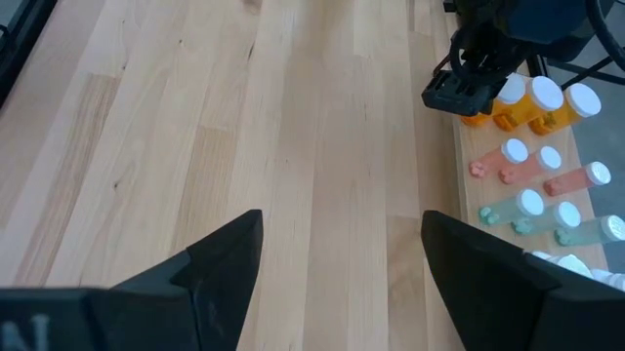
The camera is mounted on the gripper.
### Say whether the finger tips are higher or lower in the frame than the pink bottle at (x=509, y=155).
lower

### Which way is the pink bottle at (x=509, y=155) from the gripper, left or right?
right

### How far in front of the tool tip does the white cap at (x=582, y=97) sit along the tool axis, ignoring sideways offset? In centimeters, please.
30 centimeters

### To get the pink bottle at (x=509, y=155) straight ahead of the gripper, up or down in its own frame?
down

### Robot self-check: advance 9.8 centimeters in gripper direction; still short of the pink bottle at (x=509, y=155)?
yes

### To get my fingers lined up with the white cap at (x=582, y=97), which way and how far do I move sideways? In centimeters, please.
right 32 centimeters

